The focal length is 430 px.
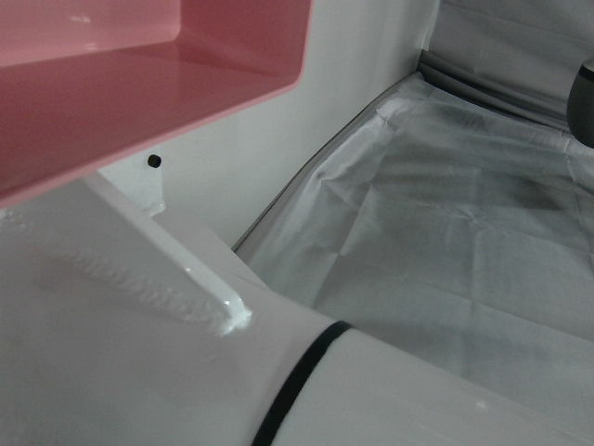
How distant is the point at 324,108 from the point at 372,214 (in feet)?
0.602

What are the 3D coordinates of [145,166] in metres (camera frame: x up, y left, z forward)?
(0.045, 0.123, 0.344)

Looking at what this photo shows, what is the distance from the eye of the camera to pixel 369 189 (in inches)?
27.99

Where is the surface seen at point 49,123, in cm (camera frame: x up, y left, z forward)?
(4.8, 11.9, 20.5)

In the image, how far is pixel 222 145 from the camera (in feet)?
1.441

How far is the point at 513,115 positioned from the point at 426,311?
83.2 centimetres

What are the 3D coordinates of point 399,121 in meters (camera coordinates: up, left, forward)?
(0.220, -0.219, 0.929)

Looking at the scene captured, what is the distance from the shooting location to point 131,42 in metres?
0.289

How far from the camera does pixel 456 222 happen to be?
678 millimetres

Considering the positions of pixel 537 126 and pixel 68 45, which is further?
pixel 537 126

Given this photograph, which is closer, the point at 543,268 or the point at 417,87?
the point at 543,268

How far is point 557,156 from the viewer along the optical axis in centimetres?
93.8

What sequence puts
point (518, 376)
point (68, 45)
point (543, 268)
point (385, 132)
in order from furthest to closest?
point (385, 132) → point (543, 268) → point (518, 376) → point (68, 45)

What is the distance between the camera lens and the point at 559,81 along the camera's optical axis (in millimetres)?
1090

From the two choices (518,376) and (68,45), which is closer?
(68,45)

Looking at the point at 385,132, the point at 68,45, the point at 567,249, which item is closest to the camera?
the point at 68,45

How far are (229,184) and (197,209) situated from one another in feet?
0.194

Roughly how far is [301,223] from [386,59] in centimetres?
50.2

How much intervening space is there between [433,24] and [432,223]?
0.774 meters

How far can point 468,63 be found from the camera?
1.177 m

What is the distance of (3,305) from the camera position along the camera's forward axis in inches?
7.49

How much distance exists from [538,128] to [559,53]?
19.8 cm

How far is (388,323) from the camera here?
0.498 meters
